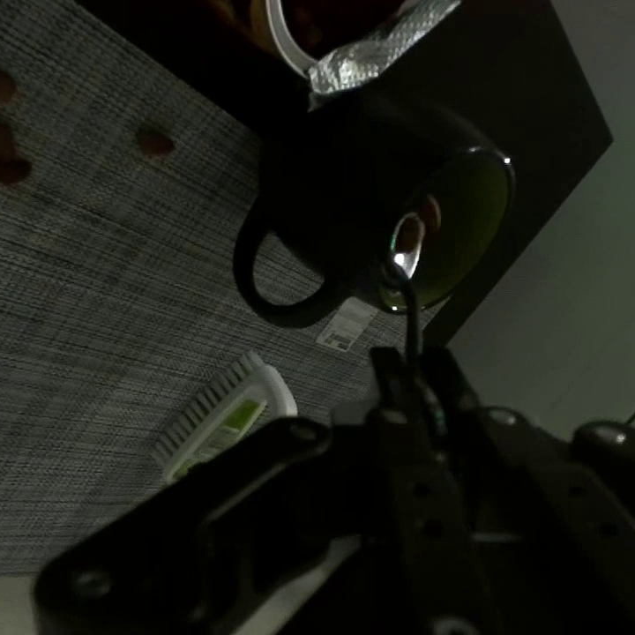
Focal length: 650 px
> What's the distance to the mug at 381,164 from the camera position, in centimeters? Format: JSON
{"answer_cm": 27.0}
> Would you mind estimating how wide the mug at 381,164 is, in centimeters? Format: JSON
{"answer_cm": 11.5}
